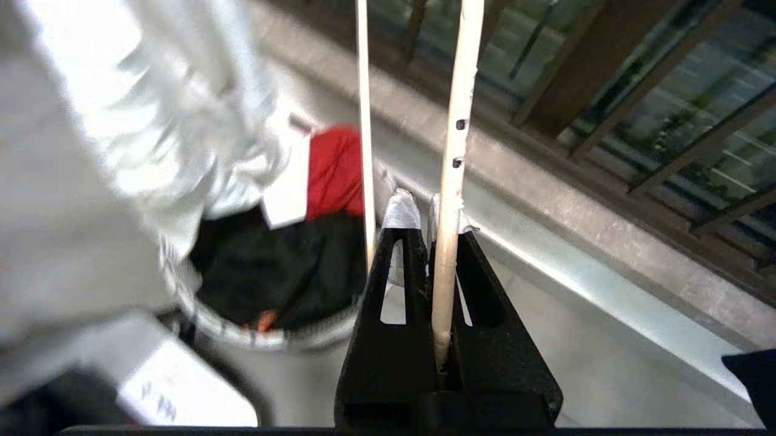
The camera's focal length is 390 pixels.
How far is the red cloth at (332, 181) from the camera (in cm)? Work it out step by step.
True span ≈ 13.5 cm
Opposite edges: (330, 128), (334, 212)
Span in pixels = √((334 − 330)² + (212 − 128)²) = 84 px
Depth = focal length × true span ÷ span in pixels = 390 × 13.5 ÷ 84 = 62.7 cm
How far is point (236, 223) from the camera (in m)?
0.604
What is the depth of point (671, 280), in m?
0.721
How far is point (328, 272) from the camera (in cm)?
56.9
